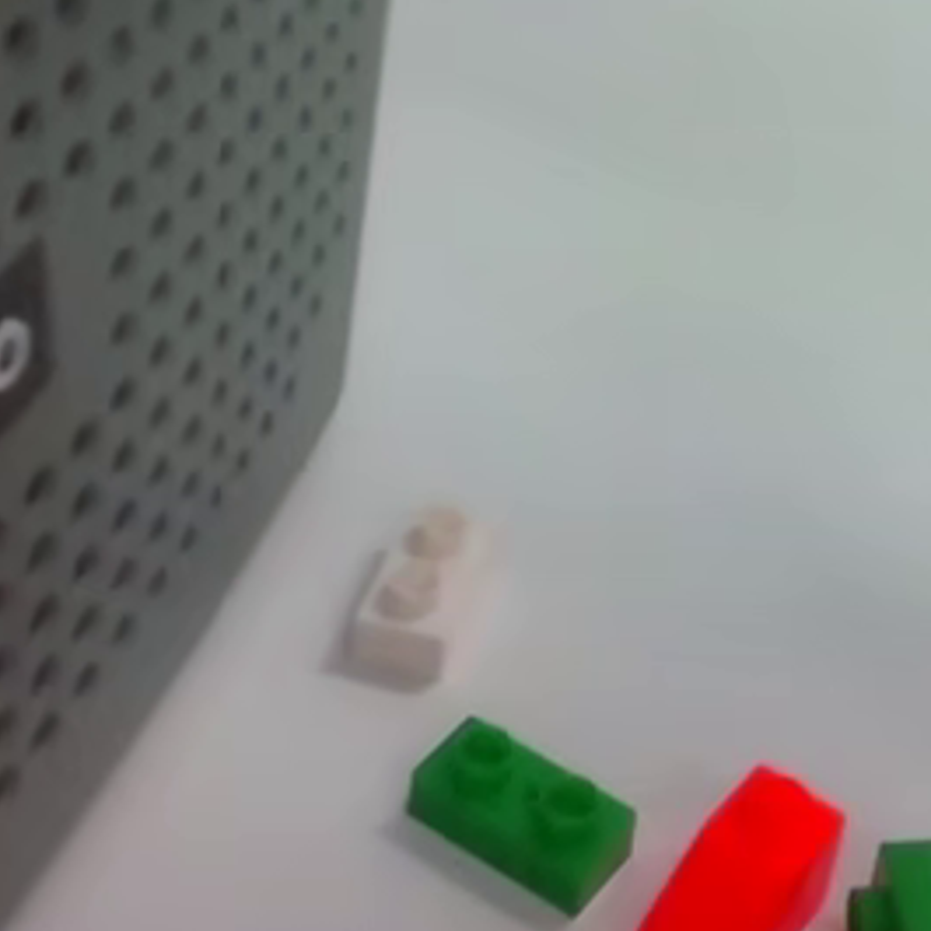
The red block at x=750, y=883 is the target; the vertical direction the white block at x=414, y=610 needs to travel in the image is down.
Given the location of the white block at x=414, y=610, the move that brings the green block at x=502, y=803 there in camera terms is 0.016 metres to the left, 0.023 metres up and 0.030 metres forward.
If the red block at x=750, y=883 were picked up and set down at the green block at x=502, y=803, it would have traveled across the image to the left.
